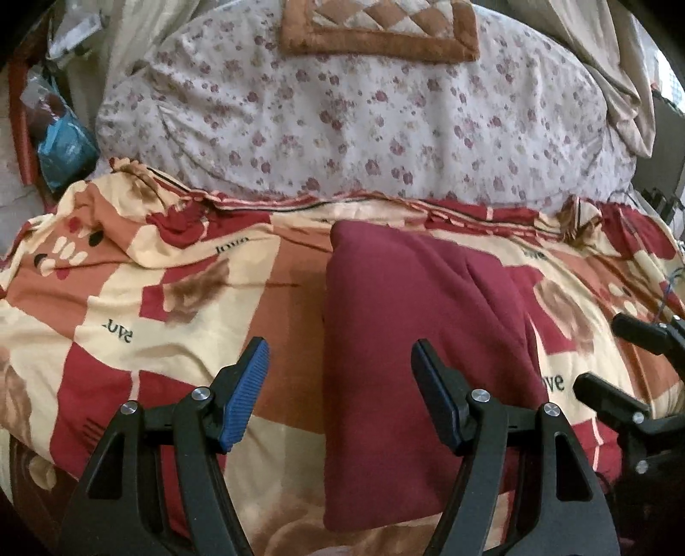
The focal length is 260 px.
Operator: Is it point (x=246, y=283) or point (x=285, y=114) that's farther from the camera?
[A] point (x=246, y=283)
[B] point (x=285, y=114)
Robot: [B] point (x=285, y=114)
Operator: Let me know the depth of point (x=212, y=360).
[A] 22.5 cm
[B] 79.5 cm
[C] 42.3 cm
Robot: [A] 22.5 cm
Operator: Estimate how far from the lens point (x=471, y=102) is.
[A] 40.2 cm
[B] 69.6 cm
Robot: [A] 40.2 cm
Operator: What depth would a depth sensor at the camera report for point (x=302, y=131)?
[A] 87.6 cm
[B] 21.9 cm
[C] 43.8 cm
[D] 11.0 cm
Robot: [C] 43.8 cm
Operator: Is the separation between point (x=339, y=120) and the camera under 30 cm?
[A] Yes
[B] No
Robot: [B] No
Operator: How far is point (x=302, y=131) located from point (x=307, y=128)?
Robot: 1.1 cm.
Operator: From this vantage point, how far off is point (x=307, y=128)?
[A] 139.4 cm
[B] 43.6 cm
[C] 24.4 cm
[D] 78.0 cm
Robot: [B] 43.6 cm
